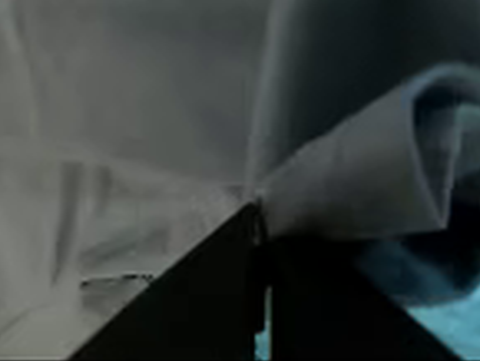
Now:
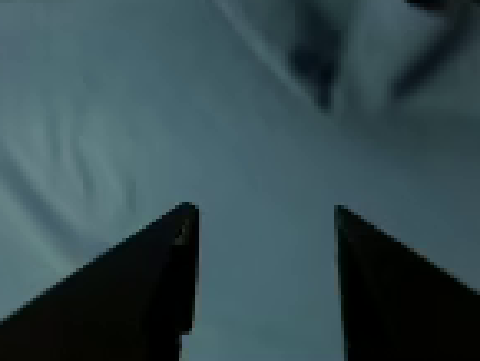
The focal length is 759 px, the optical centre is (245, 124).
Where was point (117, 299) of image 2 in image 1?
on the gripper
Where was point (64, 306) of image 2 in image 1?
on the gripper
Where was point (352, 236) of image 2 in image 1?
on the gripper
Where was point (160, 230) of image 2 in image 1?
on the gripper
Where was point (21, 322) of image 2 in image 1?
on the gripper
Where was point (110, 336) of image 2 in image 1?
on the gripper
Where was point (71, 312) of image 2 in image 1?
on the gripper
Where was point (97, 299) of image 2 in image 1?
on the gripper
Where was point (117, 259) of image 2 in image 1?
on the gripper
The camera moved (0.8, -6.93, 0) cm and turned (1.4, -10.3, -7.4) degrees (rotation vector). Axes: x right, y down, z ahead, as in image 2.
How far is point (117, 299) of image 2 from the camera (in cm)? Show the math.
Same point in image 1: it moves with the camera, so can't triangulate
Estimated depth: about 13.5 cm
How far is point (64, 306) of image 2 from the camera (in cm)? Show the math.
Same point in image 1: it moves with the camera, so can't triangulate
Estimated depth: about 13.3 cm
